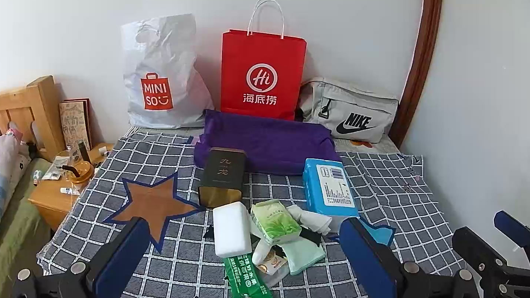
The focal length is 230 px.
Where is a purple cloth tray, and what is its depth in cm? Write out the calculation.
Location: (276, 146)
Edges: (199, 137), (338, 156)
Apparent size = √((338 − 199)² + (156 − 137)²) = 140 px
True size ≈ 35.9 cm
Distance from the camera = focal length × true size ÷ apparent size = 230 × 35.9 ÷ 140 = 59.0 cm
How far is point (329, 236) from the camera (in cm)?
38.9
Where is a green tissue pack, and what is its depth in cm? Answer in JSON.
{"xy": [270, 215], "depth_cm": 33.0}
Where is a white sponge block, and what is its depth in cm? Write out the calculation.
Location: (231, 218)
Edges: (230, 203), (234, 256)
Apparent size = √((234 − 230)² + (256 − 203)²) = 53 px
True size ≈ 8.2 cm
Distance from the camera = focal length × true size ÷ apparent size = 230 × 8.2 ÷ 53 = 35.6 cm
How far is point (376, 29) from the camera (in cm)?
60.8
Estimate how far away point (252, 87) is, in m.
0.62
